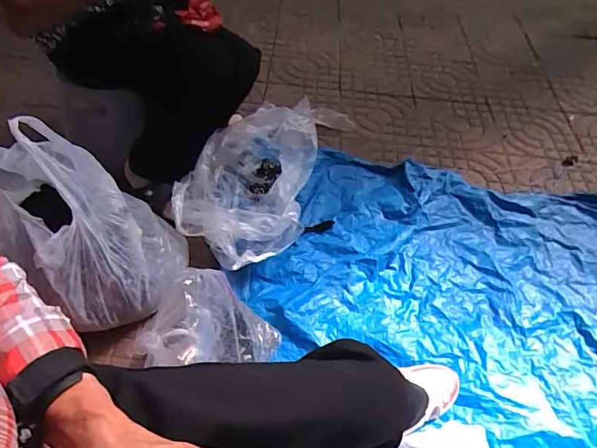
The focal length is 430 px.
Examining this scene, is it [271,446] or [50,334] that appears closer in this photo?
[50,334]

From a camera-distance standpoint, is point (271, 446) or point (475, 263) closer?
point (271, 446)

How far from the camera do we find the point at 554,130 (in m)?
1.490

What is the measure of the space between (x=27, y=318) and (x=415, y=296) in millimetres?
842

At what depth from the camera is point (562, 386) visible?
2.975ft

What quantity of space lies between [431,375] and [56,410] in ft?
2.372

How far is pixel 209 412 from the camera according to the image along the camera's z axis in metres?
0.407

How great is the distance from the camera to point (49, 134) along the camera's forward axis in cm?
70.5

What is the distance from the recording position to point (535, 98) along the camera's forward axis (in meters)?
1.580

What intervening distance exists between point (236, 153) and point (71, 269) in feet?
1.874

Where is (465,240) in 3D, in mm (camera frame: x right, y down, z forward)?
(419, 41, 1126)

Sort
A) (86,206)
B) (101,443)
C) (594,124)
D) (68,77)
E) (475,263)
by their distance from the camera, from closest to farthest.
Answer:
(101,443)
(86,206)
(68,77)
(475,263)
(594,124)

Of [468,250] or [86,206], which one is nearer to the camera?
[86,206]

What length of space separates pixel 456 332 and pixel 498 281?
0.640 ft

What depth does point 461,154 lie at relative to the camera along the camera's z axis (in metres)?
1.370

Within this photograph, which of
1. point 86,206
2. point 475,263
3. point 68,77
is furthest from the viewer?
point 475,263

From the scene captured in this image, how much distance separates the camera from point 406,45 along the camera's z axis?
6.072 ft

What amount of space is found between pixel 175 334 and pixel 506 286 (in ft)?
2.514

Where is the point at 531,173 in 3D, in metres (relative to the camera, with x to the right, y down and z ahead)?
(0.681, -0.148, 1.323)

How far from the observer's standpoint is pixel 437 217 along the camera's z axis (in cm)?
115.9

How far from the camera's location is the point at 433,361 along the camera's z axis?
0.905m

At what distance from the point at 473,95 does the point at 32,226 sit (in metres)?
1.445

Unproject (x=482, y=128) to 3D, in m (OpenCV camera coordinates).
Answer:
(0.582, -0.303, 1.424)
